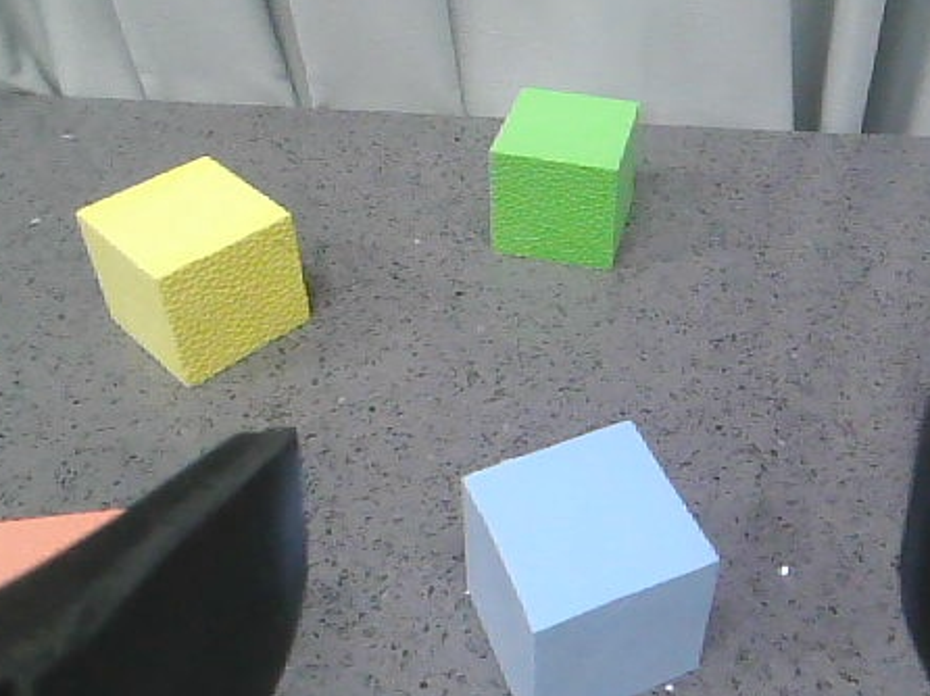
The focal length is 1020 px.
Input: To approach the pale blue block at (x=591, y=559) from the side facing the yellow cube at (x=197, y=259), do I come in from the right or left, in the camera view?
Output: Left.
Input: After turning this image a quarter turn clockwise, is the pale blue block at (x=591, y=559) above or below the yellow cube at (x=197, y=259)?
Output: Below.
